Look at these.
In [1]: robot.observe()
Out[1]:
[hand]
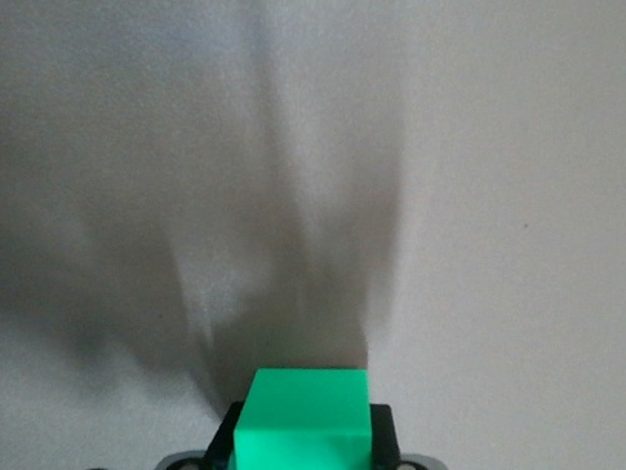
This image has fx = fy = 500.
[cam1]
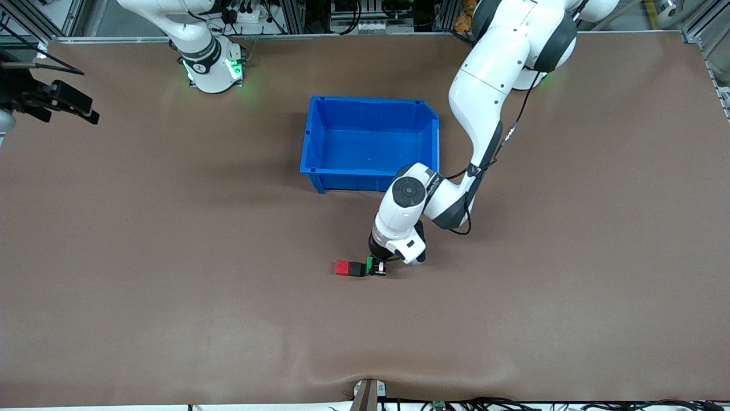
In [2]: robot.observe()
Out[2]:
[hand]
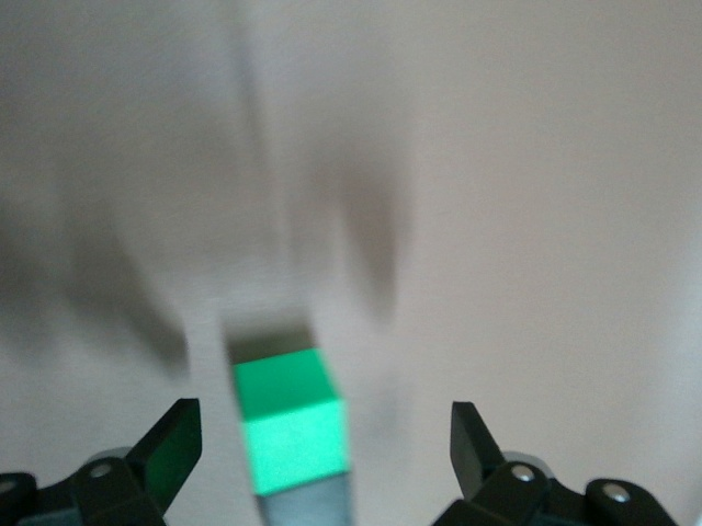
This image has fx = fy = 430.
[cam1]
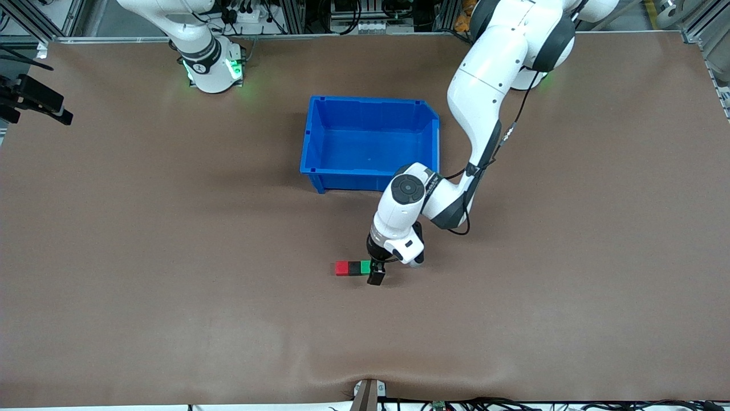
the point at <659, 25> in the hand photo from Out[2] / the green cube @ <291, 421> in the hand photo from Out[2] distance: 21 centimeters
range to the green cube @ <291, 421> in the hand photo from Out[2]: 14 centimeters
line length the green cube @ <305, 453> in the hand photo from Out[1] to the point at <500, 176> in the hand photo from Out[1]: 10 centimeters
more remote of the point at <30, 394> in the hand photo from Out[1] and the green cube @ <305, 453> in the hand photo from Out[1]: The point at <30, 394> in the hand photo from Out[1]
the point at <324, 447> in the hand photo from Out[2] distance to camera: 15 centimeters
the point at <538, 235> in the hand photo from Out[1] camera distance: 16 centimeters
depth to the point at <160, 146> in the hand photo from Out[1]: 13 centimeters
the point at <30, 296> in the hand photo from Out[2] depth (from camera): 14 centimeters
